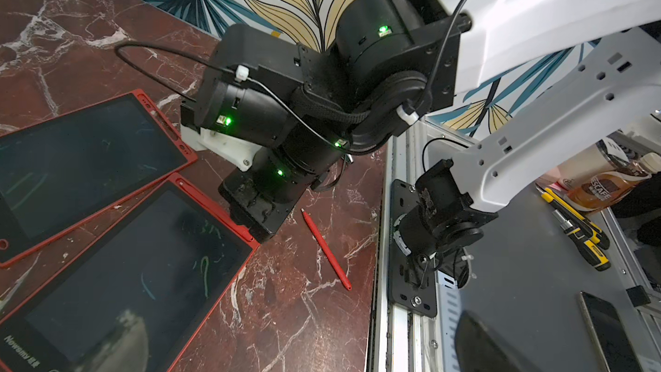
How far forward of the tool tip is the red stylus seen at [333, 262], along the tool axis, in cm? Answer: Looks like 24.8 centimeters.
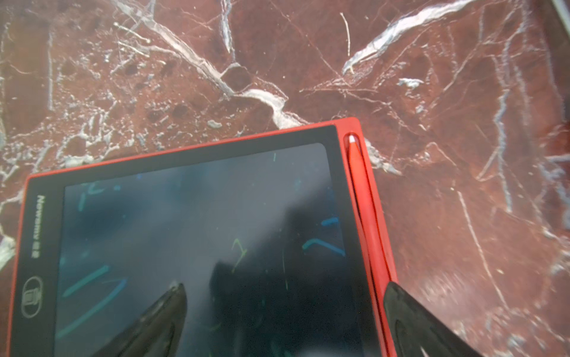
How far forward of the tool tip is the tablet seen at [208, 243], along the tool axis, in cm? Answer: Looks like 2.8 centimeters.
